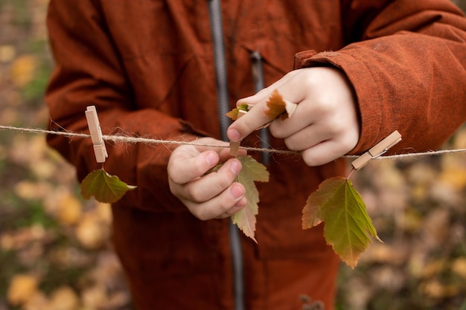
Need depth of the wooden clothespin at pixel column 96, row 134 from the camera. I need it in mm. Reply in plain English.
The distance between the lens and the wooden clothespin at pixel column 96, row 134 is 557 mm.
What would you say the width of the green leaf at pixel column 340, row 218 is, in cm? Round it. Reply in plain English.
Width-wise, the green leaf at pixel column 340, row 218 comes in at 5 cm.
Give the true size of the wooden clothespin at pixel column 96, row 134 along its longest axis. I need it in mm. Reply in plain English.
Measured along its longest side, the wooden clothespin at pixel column 96, row 134 is about 46 mm.
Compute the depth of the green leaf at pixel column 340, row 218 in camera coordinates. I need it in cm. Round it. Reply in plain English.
The green leaf at pixel column 340, row 218 is at a depth of 57 cm.
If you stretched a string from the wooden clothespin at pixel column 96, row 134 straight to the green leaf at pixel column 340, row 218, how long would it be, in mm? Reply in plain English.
The straight-line distance between the wooden clothespin at pixel column 96, row 134 and the green leaf at pixel column 340, row 218 is 209 mm.
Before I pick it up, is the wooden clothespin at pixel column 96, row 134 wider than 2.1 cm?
no
